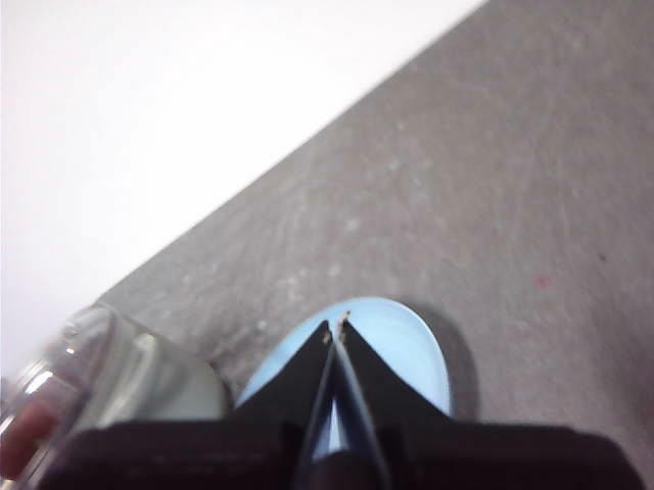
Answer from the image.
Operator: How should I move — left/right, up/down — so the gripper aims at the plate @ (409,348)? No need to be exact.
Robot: The horizontal and vertical correction to target the plate @ (409,348) is 5 centimetres to the right and 11 centimetres down.
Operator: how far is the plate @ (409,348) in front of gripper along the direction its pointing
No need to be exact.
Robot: Looking down the gripper's axis, the fingertips are behind the plate @ (409,348) by 16 centimetres.
